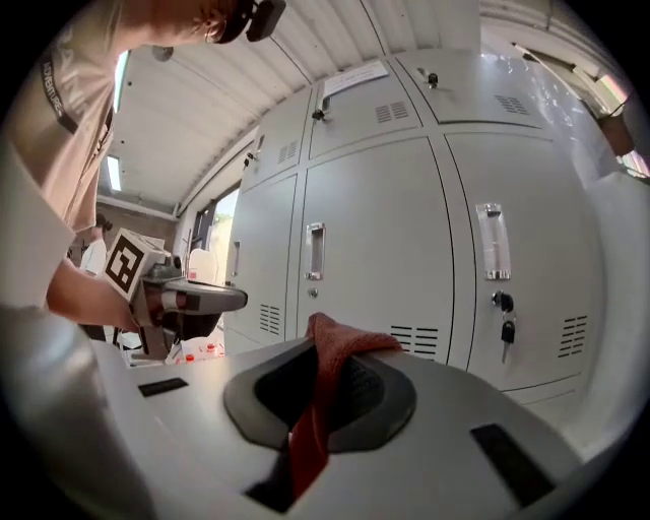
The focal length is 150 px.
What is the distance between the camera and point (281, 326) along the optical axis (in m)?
0.308

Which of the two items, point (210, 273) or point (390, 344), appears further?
point (210, 273)

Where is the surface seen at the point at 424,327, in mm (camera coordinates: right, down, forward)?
(136, 92, 183)

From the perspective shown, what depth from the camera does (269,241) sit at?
0.358 m

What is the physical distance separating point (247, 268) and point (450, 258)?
44.3 cm

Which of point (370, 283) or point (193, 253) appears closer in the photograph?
point (370, 283)

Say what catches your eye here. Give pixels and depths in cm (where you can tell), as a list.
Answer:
- locker doors (386,224): 22.8 cm
- red cloth (310,428)
- handle (316,251): 28.7 cm
- key (505,328)

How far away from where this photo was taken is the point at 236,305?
179 mm

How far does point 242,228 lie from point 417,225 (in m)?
0.462

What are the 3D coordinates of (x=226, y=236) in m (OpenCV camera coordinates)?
(-1.481, -0.379, 2.048)

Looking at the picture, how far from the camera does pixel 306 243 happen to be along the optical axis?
0.301 m

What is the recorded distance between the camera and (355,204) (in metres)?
0.258

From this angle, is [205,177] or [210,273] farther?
[205,177]

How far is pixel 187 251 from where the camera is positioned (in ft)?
5.570

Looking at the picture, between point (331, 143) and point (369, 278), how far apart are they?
31.4cm

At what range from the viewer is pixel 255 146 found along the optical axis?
1.645ft

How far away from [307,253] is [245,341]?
1.019ft

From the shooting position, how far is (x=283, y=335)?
30.2 centimetres
